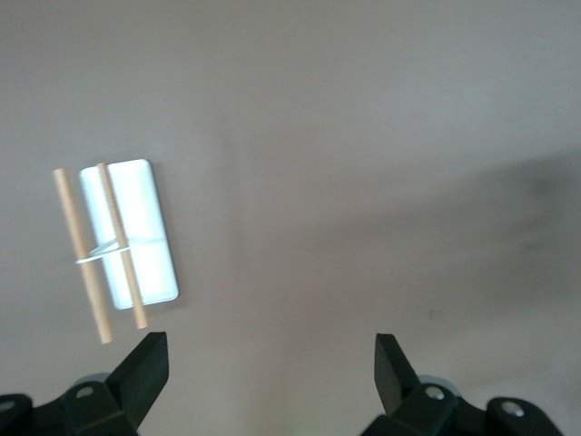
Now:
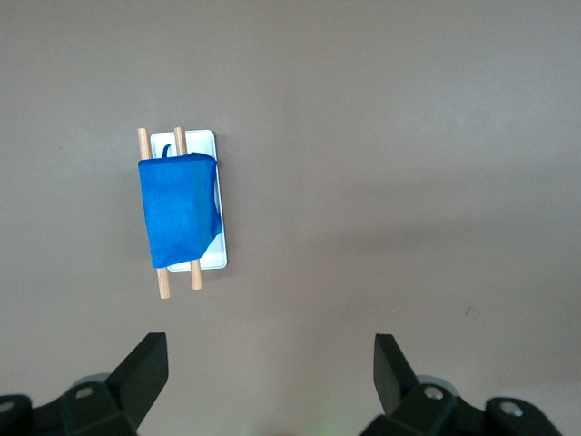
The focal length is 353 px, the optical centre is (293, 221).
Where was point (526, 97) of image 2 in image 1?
[462, 95]
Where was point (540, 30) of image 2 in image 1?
[466, 28]
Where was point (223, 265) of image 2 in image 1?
[175, 296]
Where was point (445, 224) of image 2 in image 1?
[397, 229]
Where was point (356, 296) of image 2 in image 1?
[316, 312]
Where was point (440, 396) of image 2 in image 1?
on the gripper
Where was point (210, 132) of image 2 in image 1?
[144, 161]
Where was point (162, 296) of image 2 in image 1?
[104, 340]
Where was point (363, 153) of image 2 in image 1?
[306, 167]
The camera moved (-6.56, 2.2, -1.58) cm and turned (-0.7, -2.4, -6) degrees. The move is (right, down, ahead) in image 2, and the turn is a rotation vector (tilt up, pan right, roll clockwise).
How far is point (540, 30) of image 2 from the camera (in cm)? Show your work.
In image 1: (466, 28)
Lens distortion: small
With the camera's turn undone = (466, 28) rotated by (0.7, 2.4, 6) degrees = (506, 38)
Disparity in x = 506 − 540 = -34 px
Pixels from centre = 506 − 293 = 213 px
Depth = (focal length × move right − pixels from centre × move ahead) / disparity = (353 × (-6.56) − 213 × (-1.58)) / (-34) = (-2315.68 − (-336.54)) / (-34) = -1979.14 / (-34) = 58.2 cm
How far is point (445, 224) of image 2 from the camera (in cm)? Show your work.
In image 1: (397, 229)
Lens distortion: small
With the camera's turn undone = (397, 229) rotated by (0.7, 2.4, 6) degrees = (412, 237)
Disparity in x = 412 − 445 = -33 px
Pixels from centre = 412 − 293 = 119 px
Depth = (focal length × move right − pixels from centre × move ahead) / disparity = (353 × (-6.56) − 119 × (-1.58)) / (-33) = (-2315.68 − (-188.02)) / (-33) = -2127.66 / (-33) = 64.5 cm
